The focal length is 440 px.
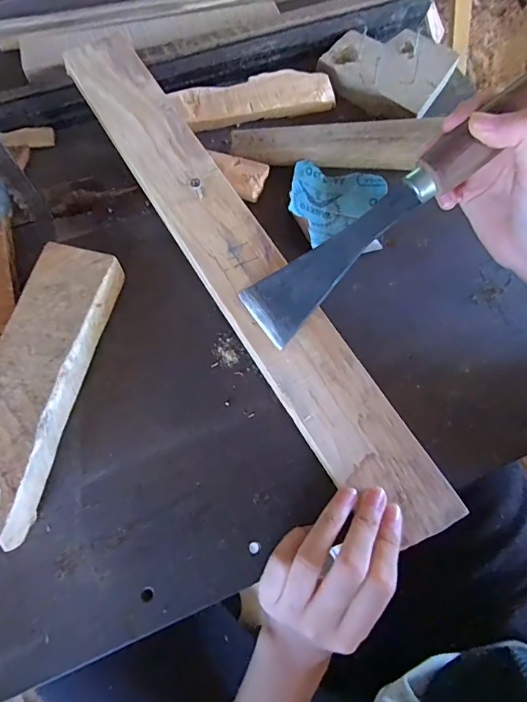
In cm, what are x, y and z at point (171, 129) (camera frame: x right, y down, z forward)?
(-7.7, -18.6, 35.2)

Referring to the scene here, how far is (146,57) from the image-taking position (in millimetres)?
404

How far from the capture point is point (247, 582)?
0.930ft

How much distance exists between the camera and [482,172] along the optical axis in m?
0.305

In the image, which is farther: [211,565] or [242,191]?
[242,191]

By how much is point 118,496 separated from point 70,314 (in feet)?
0.421

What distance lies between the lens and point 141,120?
35.1 centimetres

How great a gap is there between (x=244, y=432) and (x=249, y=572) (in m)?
0.087

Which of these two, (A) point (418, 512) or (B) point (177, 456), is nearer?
(A) point (418, 512)

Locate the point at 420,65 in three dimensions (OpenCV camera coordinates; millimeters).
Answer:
(159, -289, 422)

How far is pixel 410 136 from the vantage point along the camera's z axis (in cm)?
37.4

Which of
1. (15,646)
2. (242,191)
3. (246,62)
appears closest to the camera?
(15,646)

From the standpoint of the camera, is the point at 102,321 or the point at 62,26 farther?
the point at 62,26

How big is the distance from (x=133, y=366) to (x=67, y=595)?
14.7 cm

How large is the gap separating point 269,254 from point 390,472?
17.3 cm

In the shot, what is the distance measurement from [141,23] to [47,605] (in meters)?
0.531

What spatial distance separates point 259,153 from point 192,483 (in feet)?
0.920

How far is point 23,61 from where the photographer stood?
0.419 meters

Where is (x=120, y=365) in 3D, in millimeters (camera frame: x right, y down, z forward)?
(-107, 10, 325)

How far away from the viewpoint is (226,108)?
1.310 feet

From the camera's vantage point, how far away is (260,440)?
1.026 feet

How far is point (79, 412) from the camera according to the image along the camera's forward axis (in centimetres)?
31.1

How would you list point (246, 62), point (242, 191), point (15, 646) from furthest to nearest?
point (246, 62)
point (242, 191)
point (15, 646)
